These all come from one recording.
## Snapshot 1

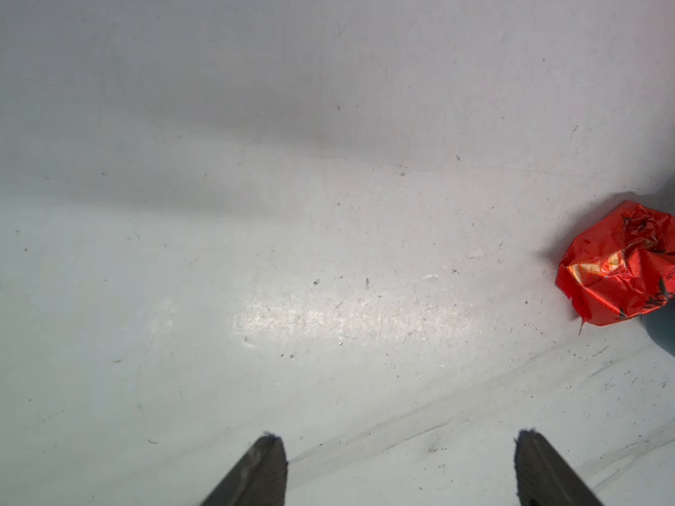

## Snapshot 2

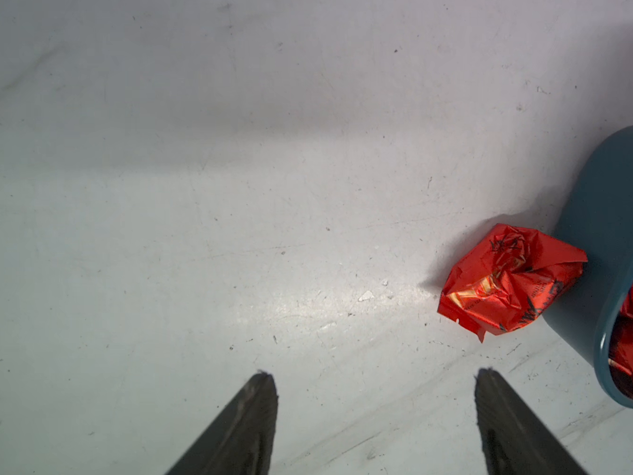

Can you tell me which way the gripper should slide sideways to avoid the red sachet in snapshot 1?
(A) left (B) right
A
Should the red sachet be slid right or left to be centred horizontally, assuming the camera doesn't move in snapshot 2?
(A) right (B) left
B
